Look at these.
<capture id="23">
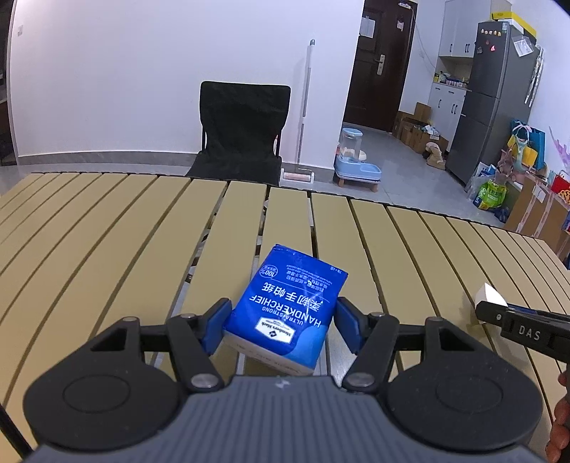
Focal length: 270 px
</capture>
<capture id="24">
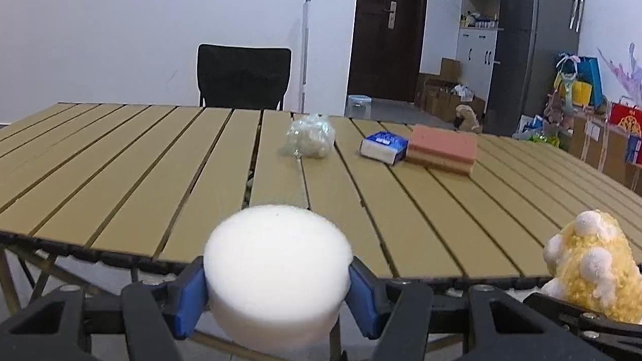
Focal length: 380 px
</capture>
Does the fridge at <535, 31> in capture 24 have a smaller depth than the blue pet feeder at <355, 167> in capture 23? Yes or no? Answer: No
